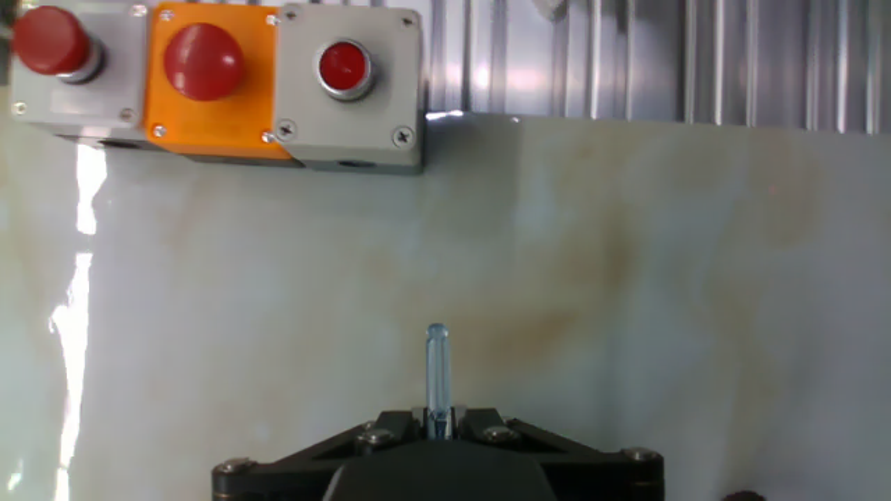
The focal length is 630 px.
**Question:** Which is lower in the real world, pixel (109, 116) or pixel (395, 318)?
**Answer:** It's pixel (395, 318).

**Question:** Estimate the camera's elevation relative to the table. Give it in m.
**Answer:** The camera is at 0.40 m.

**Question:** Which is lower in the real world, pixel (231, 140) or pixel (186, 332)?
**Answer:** It's pixel (186, 332).

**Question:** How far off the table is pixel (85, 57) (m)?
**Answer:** Its height is 0.08 m.

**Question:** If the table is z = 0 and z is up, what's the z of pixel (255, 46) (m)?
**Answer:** Its height is 0.07 m.

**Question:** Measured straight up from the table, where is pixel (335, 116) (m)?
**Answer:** Its height is 0.08 m.

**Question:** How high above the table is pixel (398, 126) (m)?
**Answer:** It's 0.08 m up.

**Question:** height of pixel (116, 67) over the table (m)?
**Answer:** It's 0.07 m up.

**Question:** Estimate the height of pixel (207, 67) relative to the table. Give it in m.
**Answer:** It's 0.09 m up.

